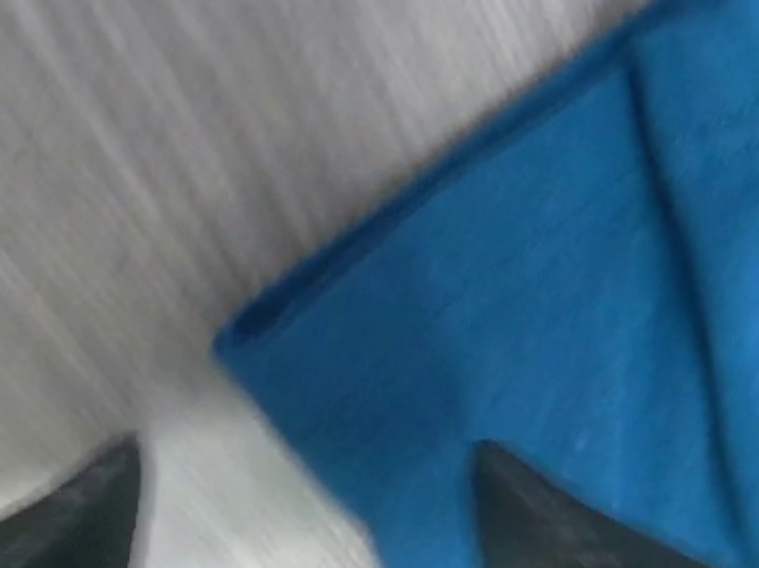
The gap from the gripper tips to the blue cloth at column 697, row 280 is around 9.4 cm.
